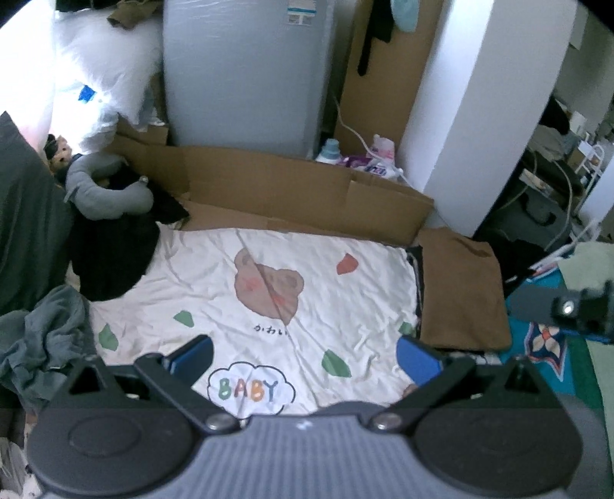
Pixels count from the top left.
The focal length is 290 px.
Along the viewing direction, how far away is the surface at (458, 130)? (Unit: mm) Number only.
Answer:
533
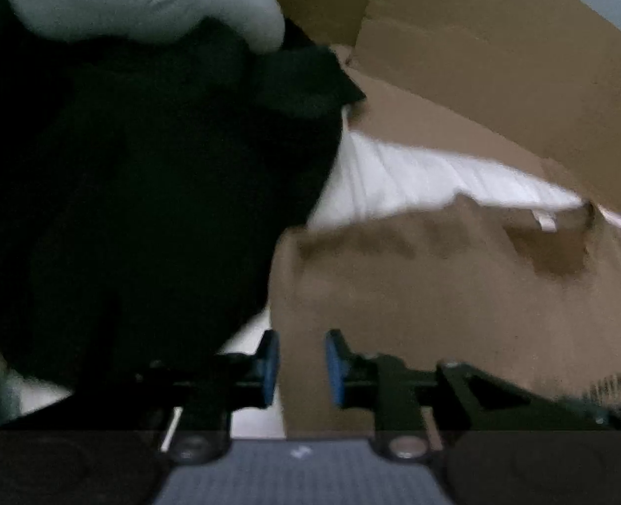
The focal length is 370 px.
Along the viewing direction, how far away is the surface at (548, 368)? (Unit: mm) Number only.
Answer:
213
